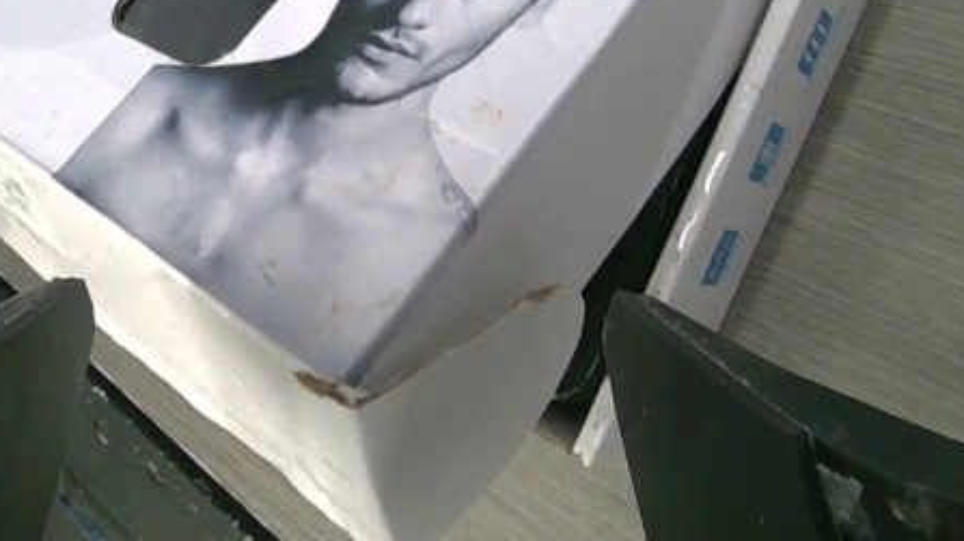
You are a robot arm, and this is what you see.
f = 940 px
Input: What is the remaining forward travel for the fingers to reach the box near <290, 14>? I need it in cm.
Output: 7.5 centimeters
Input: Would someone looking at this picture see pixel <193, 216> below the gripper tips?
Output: no
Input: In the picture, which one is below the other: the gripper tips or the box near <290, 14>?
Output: the gripper tips
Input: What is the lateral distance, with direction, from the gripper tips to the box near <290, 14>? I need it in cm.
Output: left: 1.1 centimeters
